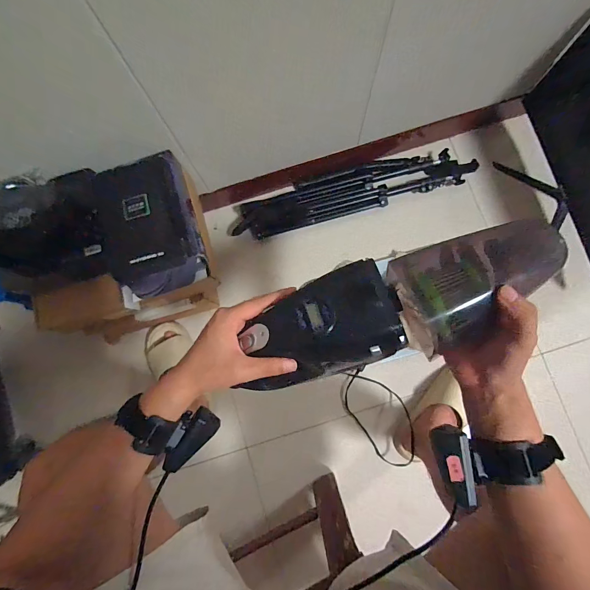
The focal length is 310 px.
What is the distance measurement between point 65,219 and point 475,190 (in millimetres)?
988

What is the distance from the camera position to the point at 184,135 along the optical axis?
0.61 metres

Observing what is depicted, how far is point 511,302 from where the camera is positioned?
0.27 meters

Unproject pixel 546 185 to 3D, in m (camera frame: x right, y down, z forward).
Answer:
(0.671, -0.290, 0.835)

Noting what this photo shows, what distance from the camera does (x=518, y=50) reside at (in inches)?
26.78

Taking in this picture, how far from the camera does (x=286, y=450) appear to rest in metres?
0.82

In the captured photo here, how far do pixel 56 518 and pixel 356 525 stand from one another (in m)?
0.67

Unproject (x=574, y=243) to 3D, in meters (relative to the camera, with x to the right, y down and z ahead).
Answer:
(0.701, -0.130, 0.783)

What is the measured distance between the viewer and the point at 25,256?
0.57 m

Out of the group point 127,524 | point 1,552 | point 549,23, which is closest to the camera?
point 1,552

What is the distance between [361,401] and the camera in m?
0.82

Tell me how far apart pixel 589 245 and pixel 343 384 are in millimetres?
700

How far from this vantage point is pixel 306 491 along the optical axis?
78.7 centimetres

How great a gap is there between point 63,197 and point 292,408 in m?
0.68

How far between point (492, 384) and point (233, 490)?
2.372 ft

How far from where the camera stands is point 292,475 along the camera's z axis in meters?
0.80

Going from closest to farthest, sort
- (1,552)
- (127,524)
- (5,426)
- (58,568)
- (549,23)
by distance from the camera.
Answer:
(1,552) < (58,568) < (127,524) < (549,23) < (5,426)

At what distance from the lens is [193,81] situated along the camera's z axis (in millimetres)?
556

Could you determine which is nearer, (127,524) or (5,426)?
(127,524)

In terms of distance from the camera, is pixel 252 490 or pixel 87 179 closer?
pixel 87 179

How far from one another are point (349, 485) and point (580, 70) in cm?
113.3

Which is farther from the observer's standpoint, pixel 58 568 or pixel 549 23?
pixel 549 23

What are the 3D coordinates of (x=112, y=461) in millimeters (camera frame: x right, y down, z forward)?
(-211, 193, 365)
